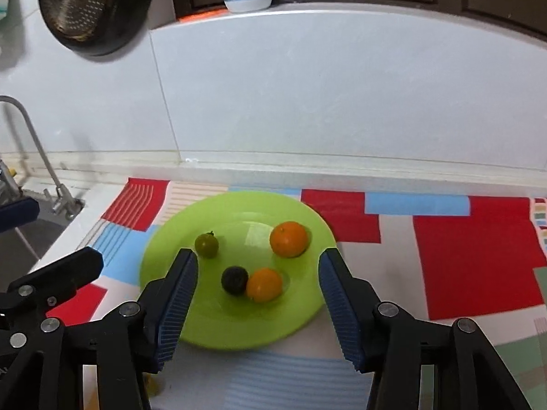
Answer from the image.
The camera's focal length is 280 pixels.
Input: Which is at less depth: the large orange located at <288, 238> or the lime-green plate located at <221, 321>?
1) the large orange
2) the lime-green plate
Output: 2) the lime-green plate
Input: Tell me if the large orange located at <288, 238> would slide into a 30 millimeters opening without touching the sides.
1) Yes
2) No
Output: 2) No
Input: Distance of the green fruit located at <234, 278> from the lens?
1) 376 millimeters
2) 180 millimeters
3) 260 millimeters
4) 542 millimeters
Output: 3) 260 millimeters
